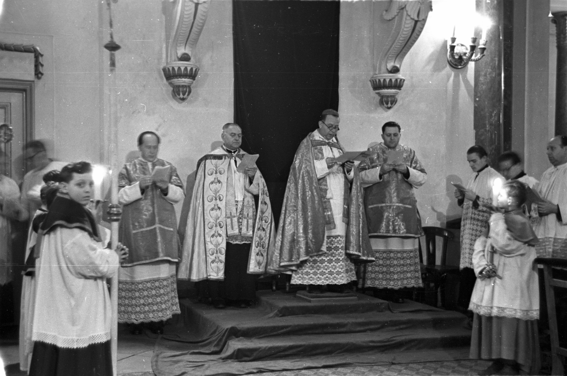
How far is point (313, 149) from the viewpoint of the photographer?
19.5 ft

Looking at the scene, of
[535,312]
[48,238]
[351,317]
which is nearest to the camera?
[48,238]

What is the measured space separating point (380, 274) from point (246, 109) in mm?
2035

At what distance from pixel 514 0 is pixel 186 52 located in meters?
2.88

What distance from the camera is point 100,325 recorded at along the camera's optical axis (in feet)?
12.1

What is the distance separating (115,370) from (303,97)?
3294 millimetres

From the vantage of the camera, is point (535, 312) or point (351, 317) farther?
point (351, 317)

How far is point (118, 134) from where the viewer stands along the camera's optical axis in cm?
567

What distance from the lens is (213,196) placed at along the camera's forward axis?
595 cm

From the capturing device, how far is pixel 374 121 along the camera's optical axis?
20.9 ft

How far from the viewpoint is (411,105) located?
623cm

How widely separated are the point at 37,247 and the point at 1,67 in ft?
4.30

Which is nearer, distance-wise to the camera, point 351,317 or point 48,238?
point 48,238

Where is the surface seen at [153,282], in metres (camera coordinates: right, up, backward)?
(-1.14, -0.83, -5.59)

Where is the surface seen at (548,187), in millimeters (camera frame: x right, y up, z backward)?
(2111, 3, -5105)

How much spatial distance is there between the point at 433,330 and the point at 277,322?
134 centimetres

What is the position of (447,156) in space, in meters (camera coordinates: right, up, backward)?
(1.57, 0.30, -6.14)

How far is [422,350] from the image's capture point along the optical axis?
5.16m

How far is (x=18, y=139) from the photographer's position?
14.7 feet

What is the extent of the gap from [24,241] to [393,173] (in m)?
3.38

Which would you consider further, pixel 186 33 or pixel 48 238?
pixel 186 33

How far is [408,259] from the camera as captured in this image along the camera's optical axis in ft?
20.3

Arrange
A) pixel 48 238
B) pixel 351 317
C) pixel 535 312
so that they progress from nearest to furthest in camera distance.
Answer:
pixel 48 238 < pixel 535 312 < pixel 351 317
